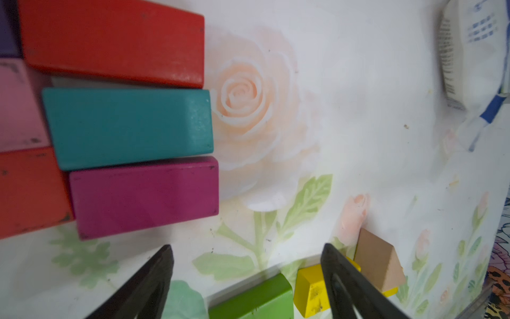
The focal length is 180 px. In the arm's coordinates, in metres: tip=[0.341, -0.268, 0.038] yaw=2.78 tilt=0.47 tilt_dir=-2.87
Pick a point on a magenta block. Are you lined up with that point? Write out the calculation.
Magenta block: pixel (126, 198)
Spot straight below the gripper: (234, 227)
Gap right in the picture: about -0.054 m
Gap up in the picture: about 0.034 m
Picture right, in the arm's axes = (cos(yaw), sin(yaw)) = (cos(2.78), sin(2.78)) = (-0.935, 0.354)
Picture up, in the arm's axes = (-sin(yaw), cos(yaw)) = (-0.354, -0.935)
Move = gap right * picture right + gap up * picture up = -0.054 * (-0.935, 0.354) + 0.034 * (-0.354, -0.935) = (0.038, -0.051) m
New position = tip + move = (0.341, -0.268) + (0.038, -0.051) = (0.379, -0.319) m
Length of the move = sqrt(0.038^2 + (-0.051)^2) = 0.064 m
Lined up (within 0.02 m)? 0.064 >= 0.02, so no
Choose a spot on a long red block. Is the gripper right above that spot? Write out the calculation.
Long red block: pixel (130, 40)
Spot straight below the gripper: (234, 227)
Gap right in the picture: about -0.046 m
Gap up in the picture: about 0.097 m
Picture right, in the arm's axes = (cos(yaw), sin(yaw)) = (cos(2.78), sin(2.78)) = (-0.935, 0.354)
Picture up, in the arm's axes = (-sin(yaw), cos(yaw)) = (-0.354, -0.935)
Move = gap right * picture right + gap up * picture up = -0.046 * (-0.935, 0.354) + 0.097 * (-0.354, -0.935) = (0.009, -0.107) m
New position = tip + move = (0.341, -0.268) + (0.009, -0.107) = (0.350, -0.375) m
Length of the move = sqrt(0.009^2 + (-0.107)^2) = 0.107 m
Lined up (within 0.02 m)? 0.107 >= 0.02, so no
